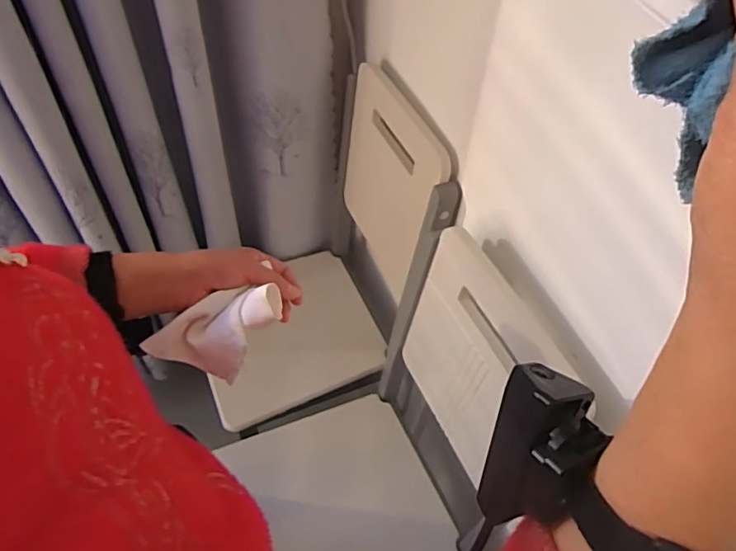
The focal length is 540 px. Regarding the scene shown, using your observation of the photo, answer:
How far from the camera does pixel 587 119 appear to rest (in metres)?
0.54

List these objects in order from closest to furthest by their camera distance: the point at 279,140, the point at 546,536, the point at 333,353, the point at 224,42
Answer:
the point at 546,536 → the point at 224,42 → the point at 279,140 → the point at 333,353

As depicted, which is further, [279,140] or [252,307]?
[279,140]

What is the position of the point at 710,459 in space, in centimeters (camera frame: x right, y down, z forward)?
(10.9, 5.8, 17.2)

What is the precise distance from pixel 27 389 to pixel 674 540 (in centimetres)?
26.6

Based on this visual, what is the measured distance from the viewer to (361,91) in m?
0.93

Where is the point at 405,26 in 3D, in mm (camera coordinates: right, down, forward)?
(62, -410, 890)

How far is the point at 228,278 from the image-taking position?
0.50 metres

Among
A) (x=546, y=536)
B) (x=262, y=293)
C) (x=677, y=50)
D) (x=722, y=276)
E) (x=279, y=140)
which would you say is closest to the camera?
(x=722, y=276)

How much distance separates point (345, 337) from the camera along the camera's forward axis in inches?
45.45

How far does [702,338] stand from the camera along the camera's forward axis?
0.565 ft

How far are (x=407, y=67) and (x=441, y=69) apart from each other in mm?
61

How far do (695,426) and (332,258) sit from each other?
1.14m

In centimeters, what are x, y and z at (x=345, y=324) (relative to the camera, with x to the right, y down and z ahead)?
(-4.9, 10.7, 117.7)

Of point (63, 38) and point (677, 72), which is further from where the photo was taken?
point (63, 38)

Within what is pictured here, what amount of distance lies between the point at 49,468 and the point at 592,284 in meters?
0.52

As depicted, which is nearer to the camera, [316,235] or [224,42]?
[224,42]

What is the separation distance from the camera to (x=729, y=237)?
6.27 inches

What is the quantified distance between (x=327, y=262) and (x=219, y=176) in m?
0.39

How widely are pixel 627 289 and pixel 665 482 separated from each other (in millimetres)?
370

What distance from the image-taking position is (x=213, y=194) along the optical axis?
38.79 inches

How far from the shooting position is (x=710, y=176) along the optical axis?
0.16 metres

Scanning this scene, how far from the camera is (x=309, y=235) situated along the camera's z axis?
1246 mm
